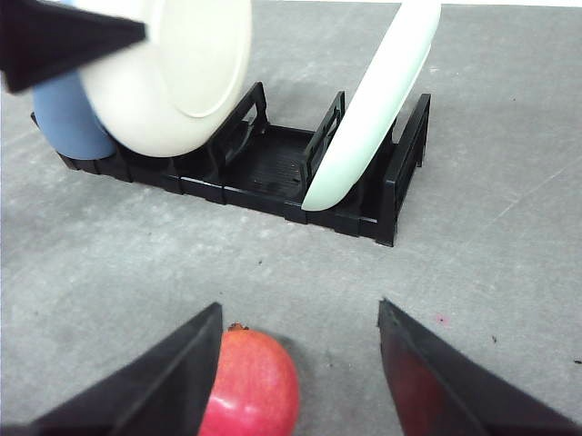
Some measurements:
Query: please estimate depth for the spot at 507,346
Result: 290mm
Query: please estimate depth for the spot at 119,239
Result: 409mm
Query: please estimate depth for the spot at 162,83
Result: 279mm
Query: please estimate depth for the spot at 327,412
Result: 279mm
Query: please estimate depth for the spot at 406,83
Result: 256mm
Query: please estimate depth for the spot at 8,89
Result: 230mm
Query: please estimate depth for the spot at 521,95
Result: 464mm
